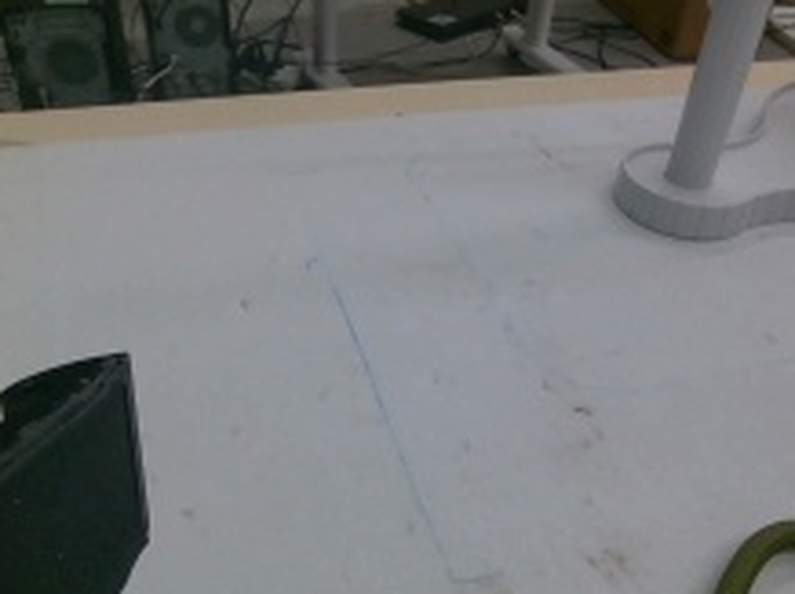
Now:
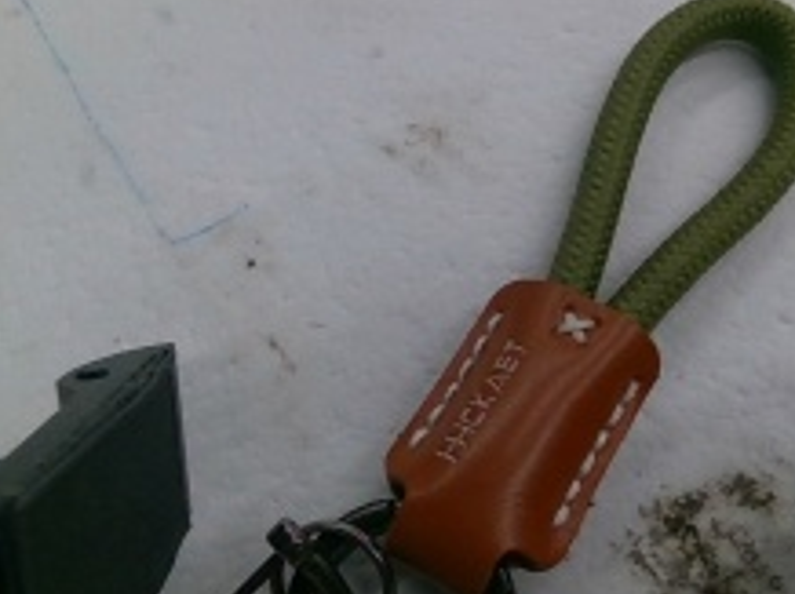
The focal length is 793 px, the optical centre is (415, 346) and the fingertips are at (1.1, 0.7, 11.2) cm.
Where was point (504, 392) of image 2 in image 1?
out of view
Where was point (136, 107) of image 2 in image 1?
[443, 495]
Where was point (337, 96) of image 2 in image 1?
[563, 520]
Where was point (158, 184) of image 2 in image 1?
[451, 544]
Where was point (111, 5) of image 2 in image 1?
[435, 431]
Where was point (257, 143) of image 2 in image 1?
[512, 536]
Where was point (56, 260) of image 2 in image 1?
[385, 573]
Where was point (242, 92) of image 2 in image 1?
[507, 503]
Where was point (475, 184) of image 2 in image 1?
out of view
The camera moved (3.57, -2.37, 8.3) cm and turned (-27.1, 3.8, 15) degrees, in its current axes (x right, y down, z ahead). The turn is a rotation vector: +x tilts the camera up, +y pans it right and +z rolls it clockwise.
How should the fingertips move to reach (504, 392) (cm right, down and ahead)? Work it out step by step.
Match in image 1: out of view, so can't triangulate
Estimated depth ≈ 9.5 cm
Right of the camera = (x - centre x) * depth / focal length = (504 - 415) * 9.5 / 793 = 1.1 cm
Down from the camera = (y - centre y) * depth / focal length = (392 - 346) * 9.5 / 793 = 0.6 cm
From the fingertips = (right, down, depth) - fingertips = (1.1, 0.6, 9.5) - (1.1, 0.7, 11.2) = (0.0, -0.1, -1.7) cm
Would the fingertips close on that exact spot? yes
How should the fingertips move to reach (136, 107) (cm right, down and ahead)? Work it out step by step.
Match in image 1: (443, 495)
Lens distortion: small
Corrected for the turn = (443, 495) rotated by (27.1, -3.8, -15) degrees = (378, 110)
Disparity in x = 378 - 136 = 242 px
Pixels from centre = 378 - 415 = -37 px
Depth = (focal length * move right - pixels from centre * move ahead) / disparity = (793 * 3.57 - (-37) * 8.3) / 242 = (2831.01 - (-307.1)) / 242 = 3138.11 / 242 = 13.0 cm
Right of the camera = (x - centre x) * depth / focal length = (136 - 415) * 13.0 / 793 = -4.6 cm
Down from the camera = (y - centre y) * depth / focal length = (107 - 346) * 13.0 / 793 = -3.9 cm
From the fingertips = (right, down, depth) - fingertips = (-4.6, -3.9, 13.0) - (1.1, 0.7, 11.2) = (-5.7, -4.6, 1.8) cm
Would the fingertips close on that exact spot? no
